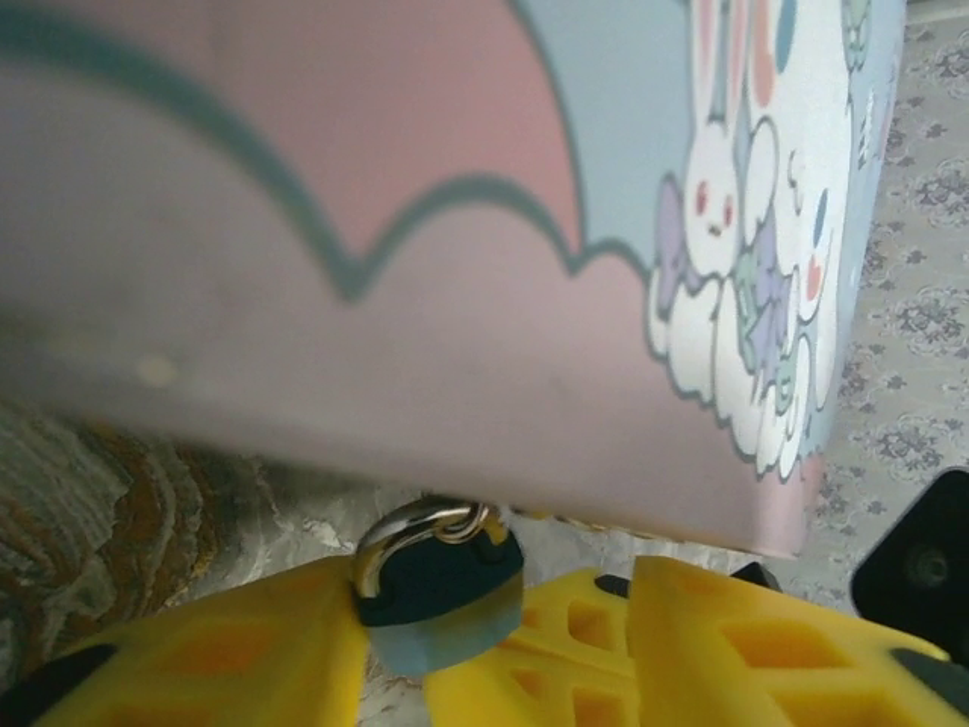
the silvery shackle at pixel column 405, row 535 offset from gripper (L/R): 1.4 cm to the left
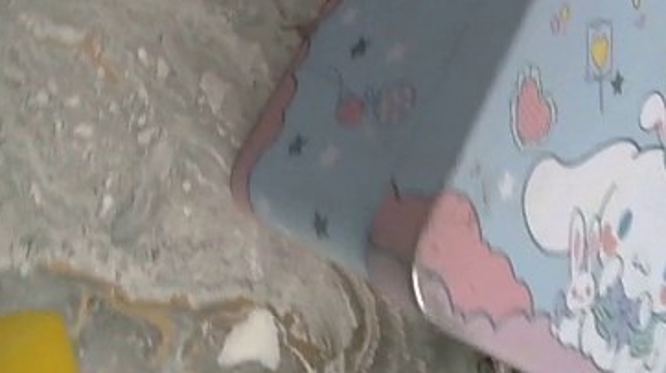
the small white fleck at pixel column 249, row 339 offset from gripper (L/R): 4.1 cm to the left
